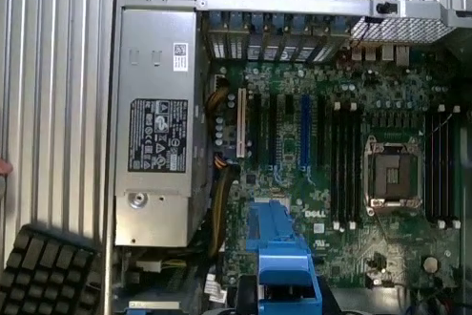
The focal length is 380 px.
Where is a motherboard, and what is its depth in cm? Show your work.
Position in the image: (347, 140)
Edge pixels: (336, 60), (336, 286)
Apparent size = 286 - 60 = 226 px
Real size ~ 29.0 cm
Distance = focal length * real size / apparent size = 380 * 29.0 / 226 = 48.8 cm
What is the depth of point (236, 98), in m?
0.476
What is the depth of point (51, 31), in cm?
49.1
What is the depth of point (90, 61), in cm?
49.0
